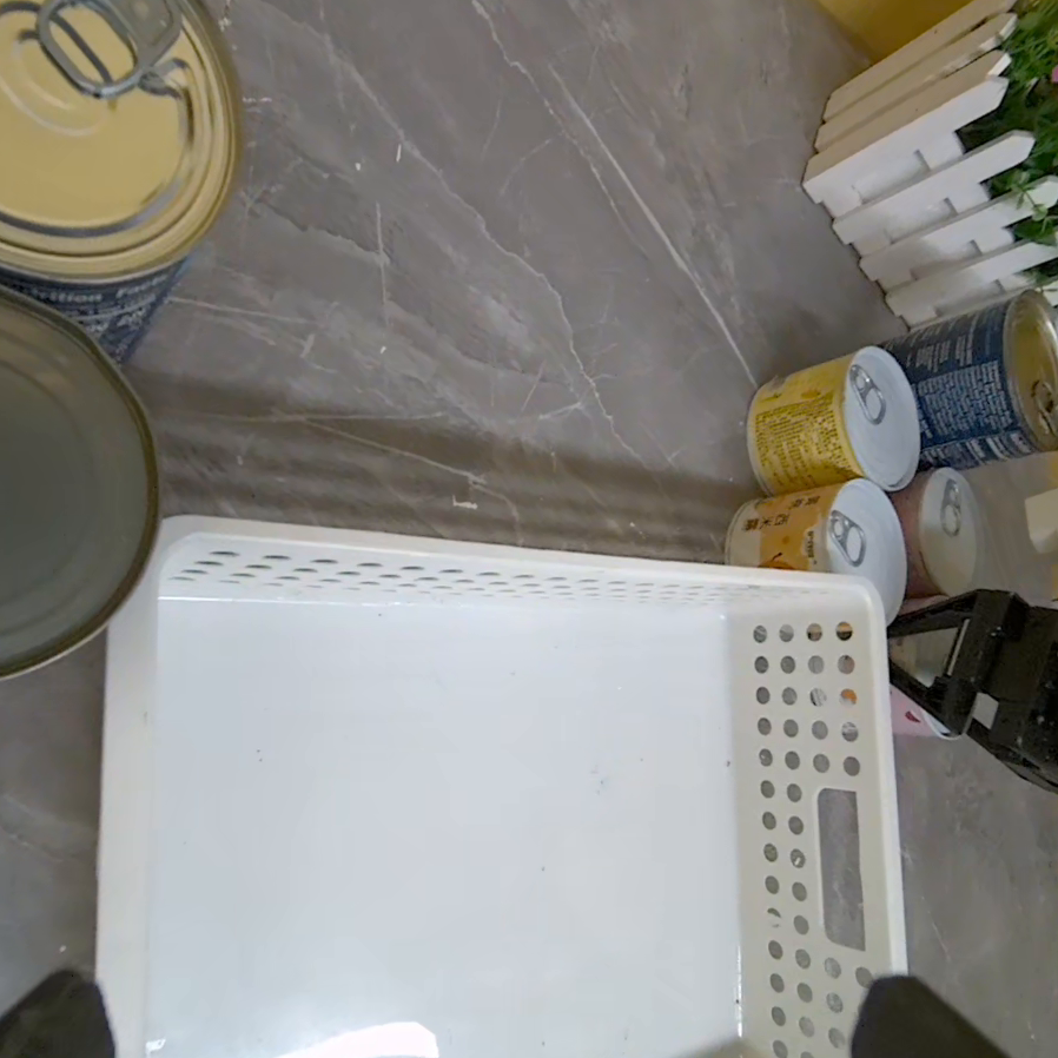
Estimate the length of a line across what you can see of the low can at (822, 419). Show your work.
True size ≈ 9.4 cm
Endpoints: (747, 422), (918, 416)
Size in pixels = √((918 - 747)² + (422 - 416)²) = 171 px
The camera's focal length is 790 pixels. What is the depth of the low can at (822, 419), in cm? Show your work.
Depth = focal length · true size / size in pixels = 790 · 9.4 / 171 = 43.4 cm
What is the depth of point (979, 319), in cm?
44.1
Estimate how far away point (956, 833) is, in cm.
55.8
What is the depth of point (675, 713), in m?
0.407
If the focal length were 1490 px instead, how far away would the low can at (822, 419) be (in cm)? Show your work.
Depth = focal length · true size / size in pixels = 1490 · 9.4 / 171 = 81.9 cm
